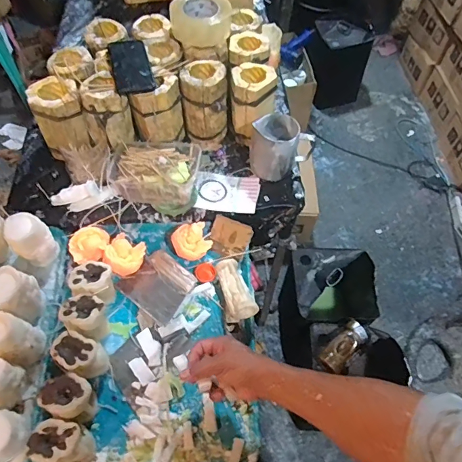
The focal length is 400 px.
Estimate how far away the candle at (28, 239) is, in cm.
73.8
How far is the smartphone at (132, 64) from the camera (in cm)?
79.5
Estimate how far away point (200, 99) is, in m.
0.808
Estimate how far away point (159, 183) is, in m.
0.758
